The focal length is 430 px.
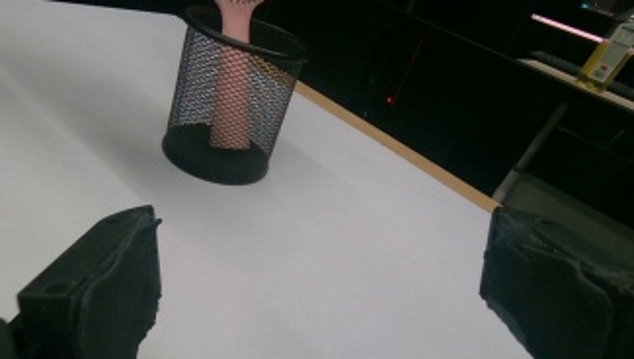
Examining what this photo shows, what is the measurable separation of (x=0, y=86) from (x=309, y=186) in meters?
0.245

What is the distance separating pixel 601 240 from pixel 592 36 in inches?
26.73

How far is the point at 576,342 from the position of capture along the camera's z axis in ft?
0.229

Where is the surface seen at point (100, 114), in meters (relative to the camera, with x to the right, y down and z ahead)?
(-0.170, -0.051, 0.321)

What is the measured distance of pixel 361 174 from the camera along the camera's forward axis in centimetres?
39.8

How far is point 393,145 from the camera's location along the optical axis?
0.554m

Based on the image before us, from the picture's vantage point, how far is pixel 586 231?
60.56 inches

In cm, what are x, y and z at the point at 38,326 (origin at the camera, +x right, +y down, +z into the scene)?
(-4.1, 2.2, 5.8)

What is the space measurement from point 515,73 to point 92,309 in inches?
45.35

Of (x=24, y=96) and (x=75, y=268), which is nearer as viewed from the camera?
(x=75, y=268)

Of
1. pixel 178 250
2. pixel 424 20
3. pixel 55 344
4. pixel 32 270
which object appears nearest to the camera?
pixel 55 344

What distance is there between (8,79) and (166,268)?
9.02 inches

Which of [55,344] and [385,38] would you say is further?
[385,38]

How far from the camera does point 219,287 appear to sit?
215 millimetres

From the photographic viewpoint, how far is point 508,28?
4.936 feet

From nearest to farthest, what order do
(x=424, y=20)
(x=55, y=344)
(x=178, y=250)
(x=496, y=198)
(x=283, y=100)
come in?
(x=55, y=344) → (x=178, y=250) → (x=283, y=100) → (x=424, y=20) → (x=496, y=198)

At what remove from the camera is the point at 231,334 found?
0.633ft

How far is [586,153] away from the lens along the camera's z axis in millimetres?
1534

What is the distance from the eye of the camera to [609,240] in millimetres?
1501

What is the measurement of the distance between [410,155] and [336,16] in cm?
115.5

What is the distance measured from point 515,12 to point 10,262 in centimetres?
164.7

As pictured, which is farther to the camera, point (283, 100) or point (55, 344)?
point (283, 100)

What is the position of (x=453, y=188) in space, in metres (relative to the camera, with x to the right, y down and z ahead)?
(0.157, 0.011, 0.505)
